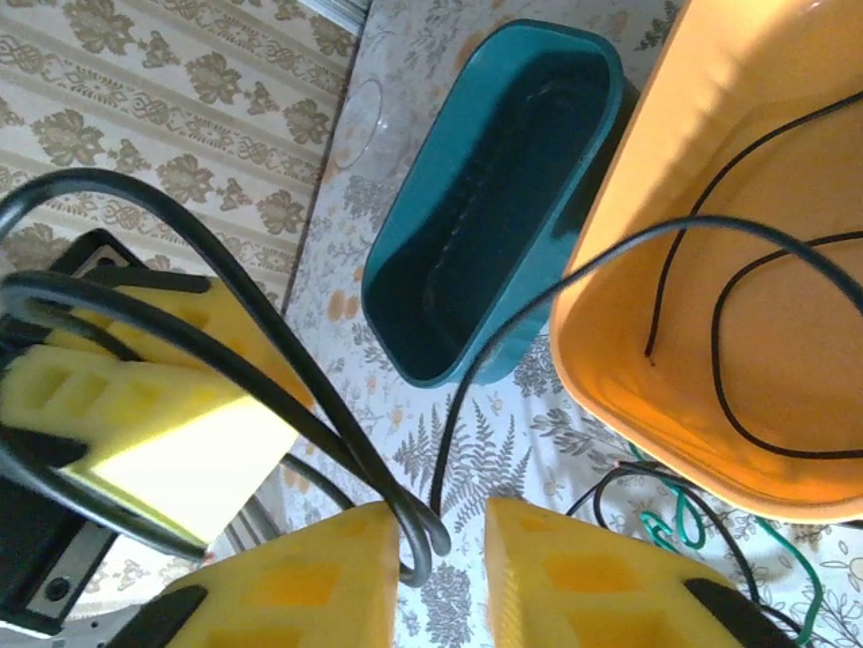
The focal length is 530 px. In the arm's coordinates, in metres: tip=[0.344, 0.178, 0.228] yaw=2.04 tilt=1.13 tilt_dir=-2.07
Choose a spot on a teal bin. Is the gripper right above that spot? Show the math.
Teal bin: at (479, 216)
Spot straight below the gripper: (830, 531)
Gap right in the image: about -0.182 m
Gap up in the image: about 0.249 m
Image right, in the arm's axes = (cos(yaw), sin(yaw)) = (cos(2.04), sin(2.04)) = (-0.452, 0.892)
Image up, in the arm's axes = (-sin(yaw), cos(yaw)) = (-0.892, -0.452)
Move = gap right * image right + gap up * image up = -0.182 * (-0.452, 0.892) + 0.249 * (-0.892, -0.452) = (-0.140, -0.275) m
New position = tip + move = (0.344, 0.178) + (-0.140, -0.275) = (0.204, -0.097) m
Length of the move = sqrt((-0.140)^2 + (-0.275)^2) = 0.309 m
Lined up (within 0.02 m)? 0.309 >= 0.02, so no
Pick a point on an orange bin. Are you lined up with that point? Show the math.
Orange bin: at (811, 164)
Spot straight below the gripper: (830, 531)
Gap right in the image: about 0.038 m (measured parallel to the ground, though from here the point appears left of the landing spot)
Gap up in the image: about 0.162 m
Image right, in the arm's axes = (cos(yaw), sin(yaw)) = (cos(2.04), sin(2.04)) = (-0.452, 0.892)
Image up, in the arm's axes = (-sin(yaw), cos(yaw)) = (-0.892, -0.452)
Move = gap right * image right + gap up * image up = 0.038 * (-0.452, 0.892) + 0.162 * (-0.892, -0.452) = (-0.162, -0.039) m
New position = tip + move = (0.344, 0.178) + (-0.162, -0.039) = (0.182, 0.139) m
Length of the move = sqrt((-0.162)^2 + (-0.039)^2) = 0.167 m
Lined up (within 0.02 m)? 0.167 >= 0.02, so no
